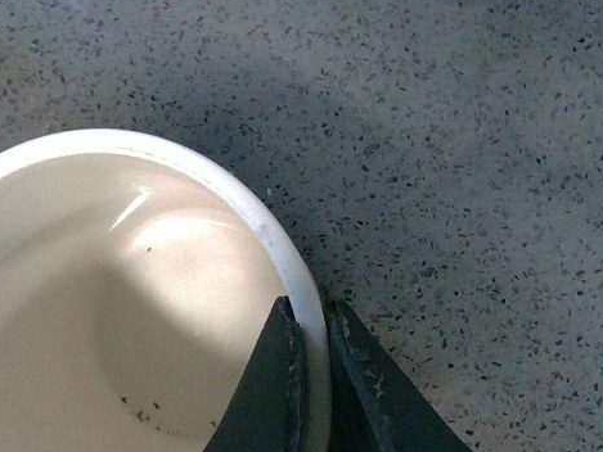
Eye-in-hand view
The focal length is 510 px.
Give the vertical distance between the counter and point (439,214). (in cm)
0.0 centimeters.
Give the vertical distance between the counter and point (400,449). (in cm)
11.5 centimeters.
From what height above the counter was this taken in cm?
18.6 centimeters.
